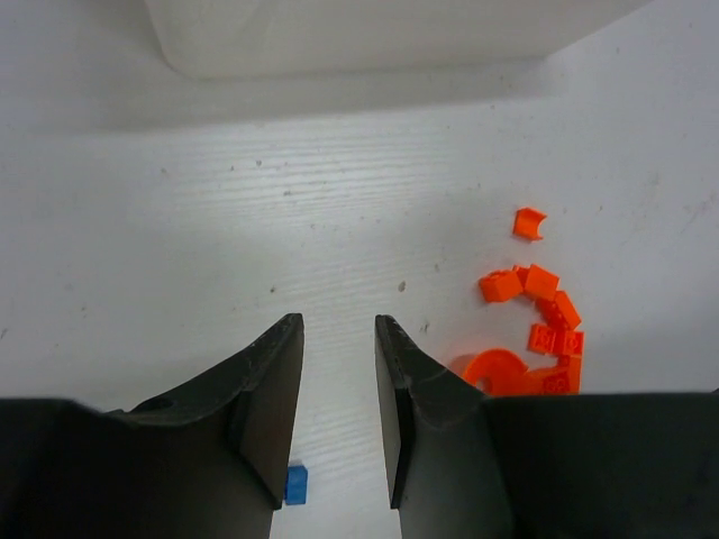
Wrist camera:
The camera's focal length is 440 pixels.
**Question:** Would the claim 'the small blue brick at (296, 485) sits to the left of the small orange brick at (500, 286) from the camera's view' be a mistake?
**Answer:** no

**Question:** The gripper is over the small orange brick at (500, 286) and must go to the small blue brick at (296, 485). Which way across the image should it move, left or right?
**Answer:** left

